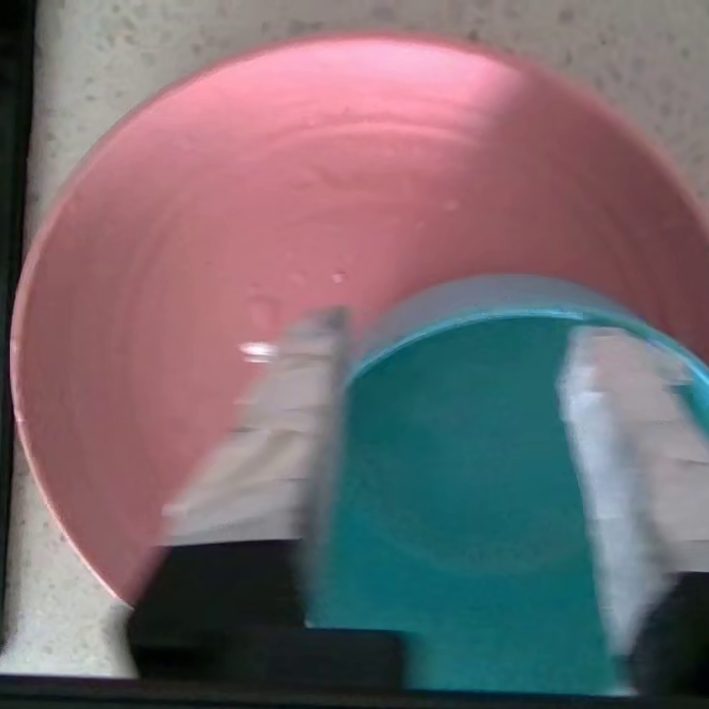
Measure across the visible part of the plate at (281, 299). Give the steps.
Actual span ≈ 17.8 cm
Edge pixels: (15, 383), (671, 178)
Apparent span = sqrt((671 - 15)^2 + (383 - 178)^2) = 687 px
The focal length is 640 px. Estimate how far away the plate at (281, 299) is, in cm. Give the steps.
Depth = focal length * actual span / apparent span = 640 * 17.8 / 687 = 16.6 cm
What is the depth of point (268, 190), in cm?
16.9
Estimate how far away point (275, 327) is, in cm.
18.7
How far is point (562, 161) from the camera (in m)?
0.16
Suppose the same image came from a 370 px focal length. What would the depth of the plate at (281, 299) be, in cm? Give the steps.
Depth = focal length * actual span / apparent span = 370 * 17.8 / 687 = 9.6 cm
